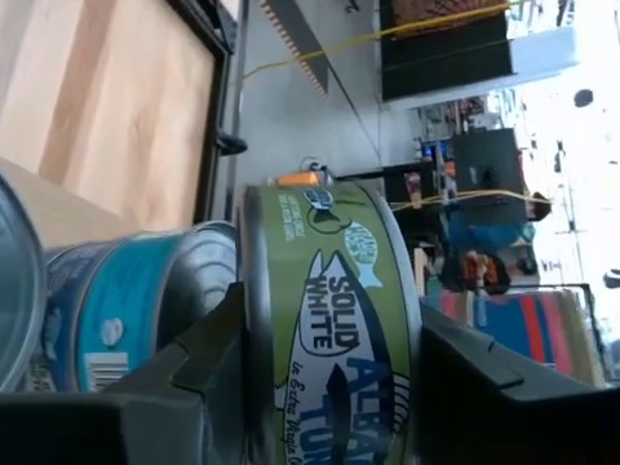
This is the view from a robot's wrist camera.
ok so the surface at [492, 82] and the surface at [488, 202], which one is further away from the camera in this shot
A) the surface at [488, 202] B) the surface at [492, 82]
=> B
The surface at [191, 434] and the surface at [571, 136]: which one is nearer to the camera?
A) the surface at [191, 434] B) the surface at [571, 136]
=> A
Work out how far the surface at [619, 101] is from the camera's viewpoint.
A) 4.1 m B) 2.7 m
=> A
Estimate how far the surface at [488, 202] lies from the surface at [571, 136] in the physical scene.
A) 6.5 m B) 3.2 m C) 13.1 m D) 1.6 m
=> D
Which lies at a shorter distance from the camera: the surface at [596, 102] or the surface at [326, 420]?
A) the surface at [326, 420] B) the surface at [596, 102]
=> A
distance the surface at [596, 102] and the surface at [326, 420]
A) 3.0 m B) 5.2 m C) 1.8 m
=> B
